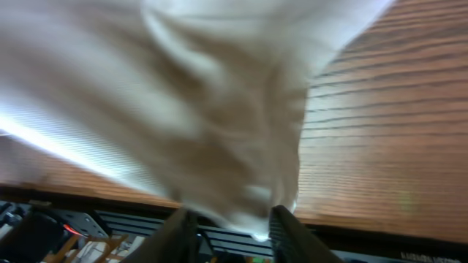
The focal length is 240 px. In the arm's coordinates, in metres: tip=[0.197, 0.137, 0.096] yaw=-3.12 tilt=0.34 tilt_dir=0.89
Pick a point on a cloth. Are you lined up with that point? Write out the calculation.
Cloth: pixel (153, 86)
Going straight down, the gripper lands at: (264, 91)
Gap right in the image ≈ -0.086 m
Gap up in the image ≈ -0.005 m (measured parallel to the ground, though from here the point appears above the landing spot)
Image right, in the arm's axes = (cos(yaw), sin(yaw)) = (cos(-3.12), sin(-3.12)) = (-1.000, -0.022)
Image up, in the arm's axes = (-sin(yaw), cos(yaw)) = (0.022, -1.000)
Move = gap right * image right + gap up * image up = -0.086 * (-1.000, -0.022) + (-0.005) * (0.022, -1.000) = (0.086, 0.007) m
Target = tip + move = (0.197, 0.137) + (0.086, 0.007) = (0.283, 0.144) m
Length of the move = sqrt(0.086^2 + 0.007^2) = 0.086 m
Lined up (within 0.02 m)? 0.086 >= 0.02, so no
